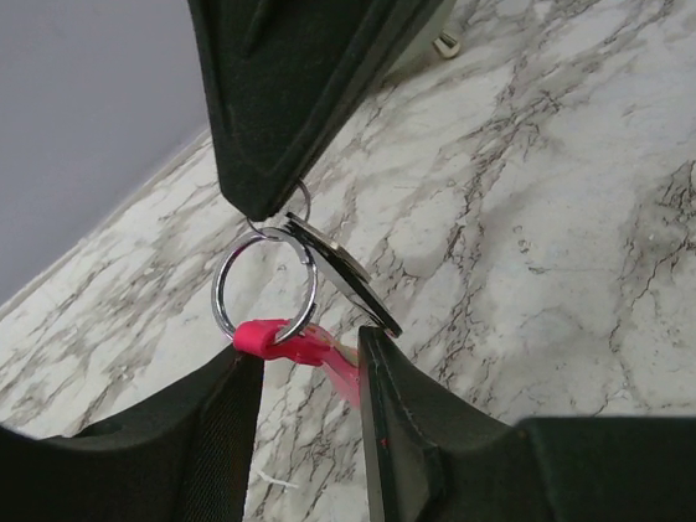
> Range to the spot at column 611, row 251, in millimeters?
~260 mm
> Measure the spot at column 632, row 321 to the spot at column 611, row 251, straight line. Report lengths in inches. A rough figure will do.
~2 in
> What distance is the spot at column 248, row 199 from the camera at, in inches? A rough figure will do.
~4 in
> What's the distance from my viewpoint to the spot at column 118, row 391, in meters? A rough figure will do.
~0.34 m
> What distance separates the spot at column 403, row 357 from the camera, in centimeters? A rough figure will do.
~11 cm
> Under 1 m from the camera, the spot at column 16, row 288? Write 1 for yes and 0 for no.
1
